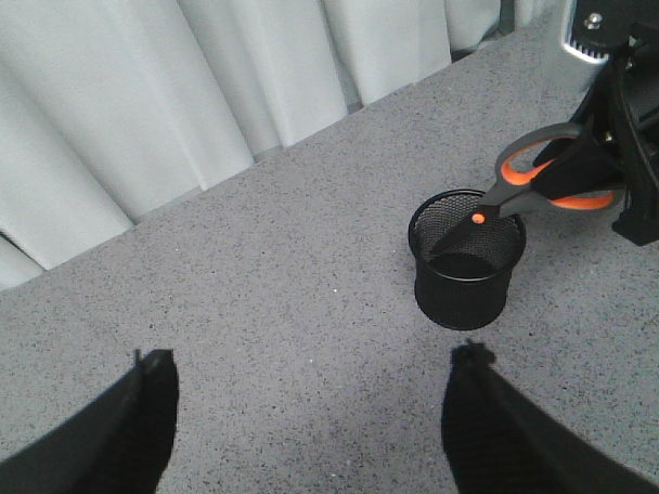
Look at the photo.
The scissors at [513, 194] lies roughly 32 cm from the fingertips.
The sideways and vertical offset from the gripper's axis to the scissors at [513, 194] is 15 cm right and 4 cm down.
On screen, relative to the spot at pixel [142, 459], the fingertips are higher.
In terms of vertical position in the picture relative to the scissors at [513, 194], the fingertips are further down.
